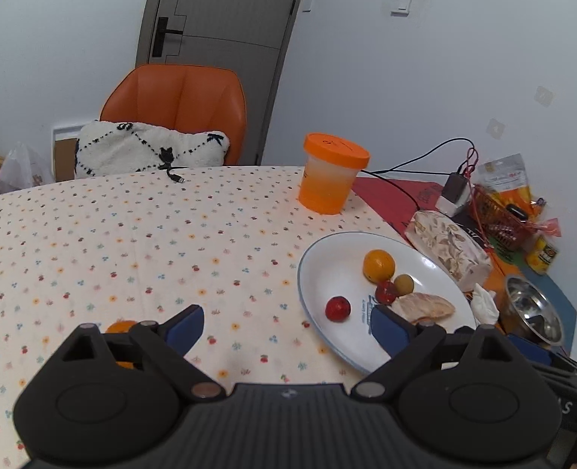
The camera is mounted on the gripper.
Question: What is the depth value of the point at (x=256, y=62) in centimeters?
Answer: 146.6 centimetres, roughly.

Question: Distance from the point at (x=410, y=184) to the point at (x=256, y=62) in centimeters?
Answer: I get 129.4 centimetres.

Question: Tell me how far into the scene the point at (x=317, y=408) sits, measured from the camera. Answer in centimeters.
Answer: It's 5.2 centimetres away.

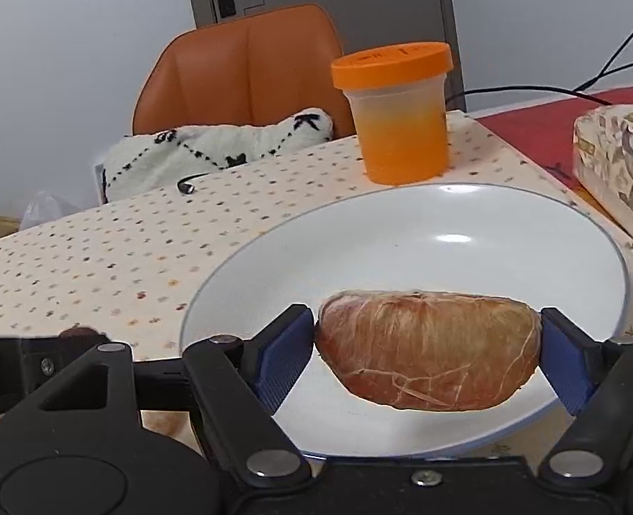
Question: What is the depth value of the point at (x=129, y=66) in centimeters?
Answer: 160.7 centimetres, roughly.

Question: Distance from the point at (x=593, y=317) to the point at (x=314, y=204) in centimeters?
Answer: I get 27.1 centimetres.

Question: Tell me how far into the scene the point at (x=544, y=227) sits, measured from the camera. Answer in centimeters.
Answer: It's 25.3 centimetres away.

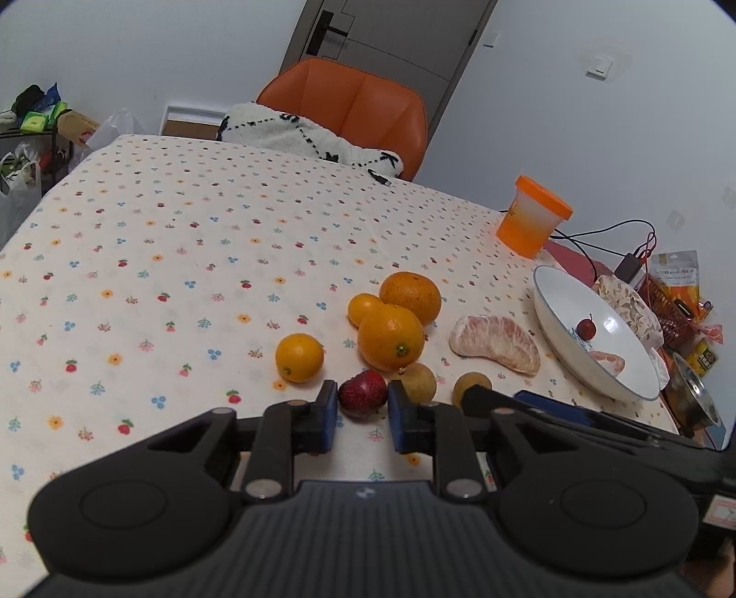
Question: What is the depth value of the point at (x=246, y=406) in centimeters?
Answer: 15.3 centimetres, roughly.

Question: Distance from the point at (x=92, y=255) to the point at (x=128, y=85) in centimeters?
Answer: I get 157.9 centimetres.

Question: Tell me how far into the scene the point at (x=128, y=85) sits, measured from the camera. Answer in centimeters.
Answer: It's 103.1 centimetres away.

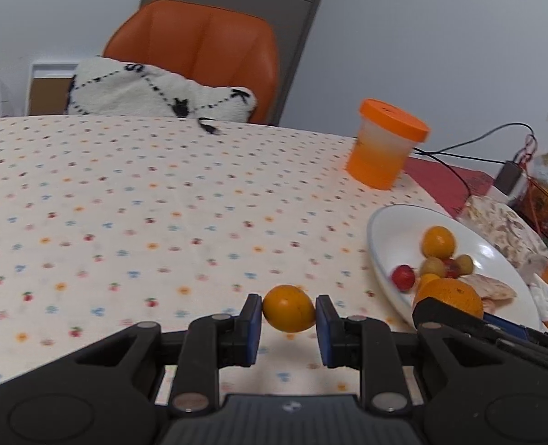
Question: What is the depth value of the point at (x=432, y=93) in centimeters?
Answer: 100.1 centimetres, roughly.

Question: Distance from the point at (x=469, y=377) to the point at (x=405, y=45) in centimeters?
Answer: I get 130.6 centimetres.

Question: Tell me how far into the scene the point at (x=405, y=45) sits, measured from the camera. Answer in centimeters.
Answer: It's 107.4 centimetres away.

